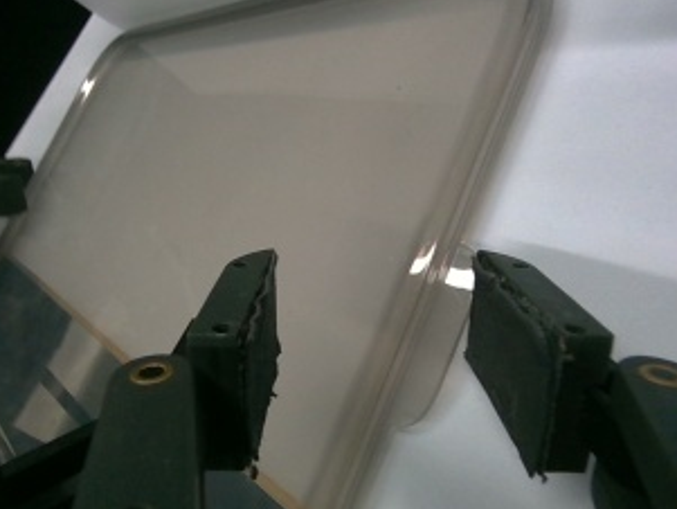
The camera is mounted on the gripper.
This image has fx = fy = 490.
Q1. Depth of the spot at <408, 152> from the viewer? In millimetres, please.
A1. 142

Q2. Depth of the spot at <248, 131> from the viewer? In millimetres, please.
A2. 198

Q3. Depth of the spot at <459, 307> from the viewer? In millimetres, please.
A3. 114

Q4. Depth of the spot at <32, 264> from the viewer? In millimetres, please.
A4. 283

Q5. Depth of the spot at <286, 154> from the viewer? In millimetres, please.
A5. 177

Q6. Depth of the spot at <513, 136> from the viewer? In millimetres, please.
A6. 124

